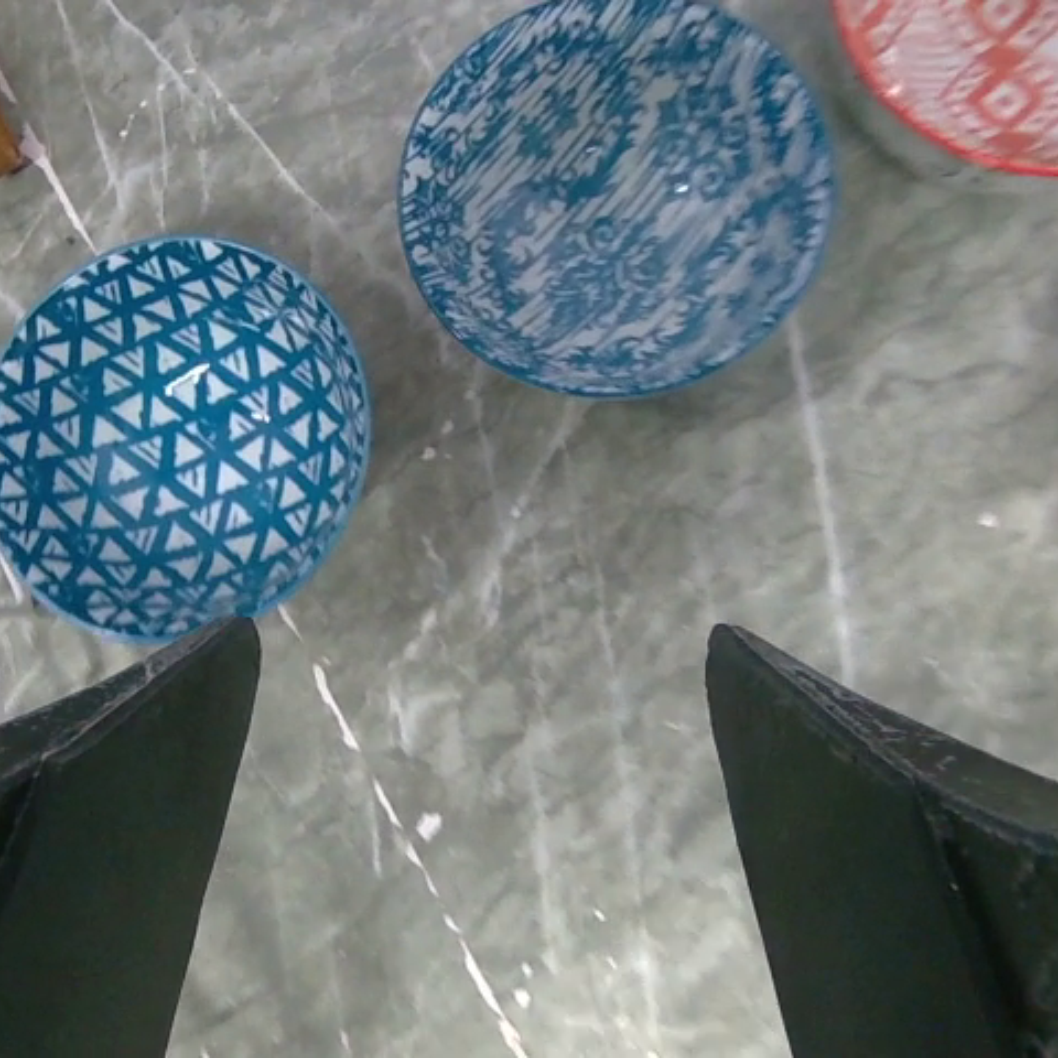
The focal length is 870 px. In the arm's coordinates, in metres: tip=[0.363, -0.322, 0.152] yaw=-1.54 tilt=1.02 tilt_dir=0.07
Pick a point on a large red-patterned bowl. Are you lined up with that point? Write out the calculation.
Large red-patterned bowl: at (1026, 87)
Where the gripper would land if it went straight down: (531, 654)
Gap right in the image: about 0.161 m
Gap up in the image: about 0.177 m
Image right, in the arm's axes = (cos(yaw), sin(yaw)) = (cos(-1.54), sin(-1.54)) = (0.031, -1.000)
Image up, in the arm's axes = (-sin(yaw), cos(yaw)) = (1.000, 0.031)
Move = gap right * image right + gap up * image up = 0.161 * (0.031, -1.000) + 0.177 * (1.000, 0.031) = (0.182, -0.156) m
Target = tip + move = (0.363, -0.322) + (0.182, -0.156) = (0.545, -0.478) m
Distance to move = sqrt(0.182^2 + (-0.156)^2) = 0.240 m
Lined up (within 0.02 m)? 0.240 >= 0.02, so no
